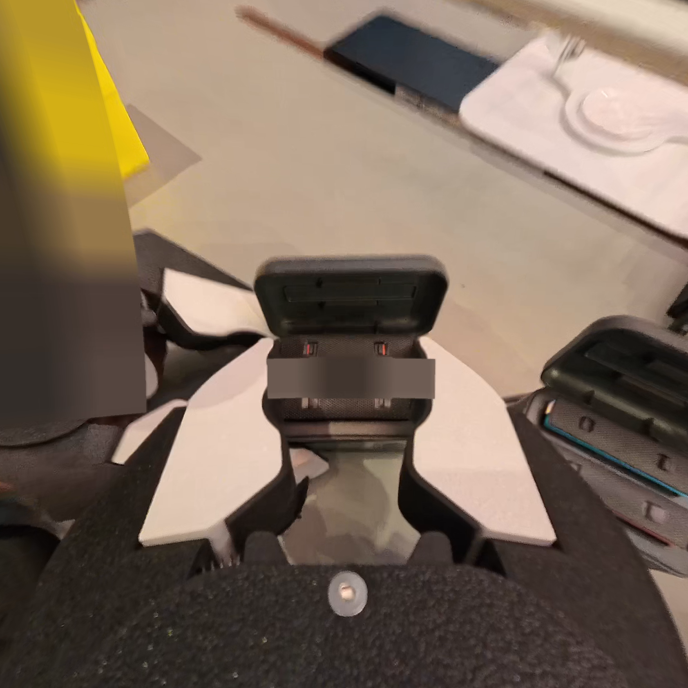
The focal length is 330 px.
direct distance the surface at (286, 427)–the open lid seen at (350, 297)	6.1 cm.
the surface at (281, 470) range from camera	7.1 cm.
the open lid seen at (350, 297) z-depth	13.5 cm.
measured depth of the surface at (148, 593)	5.1 cm.
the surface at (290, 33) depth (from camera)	36.5 cm.
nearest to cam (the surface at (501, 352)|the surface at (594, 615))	The surface at (594, 615).
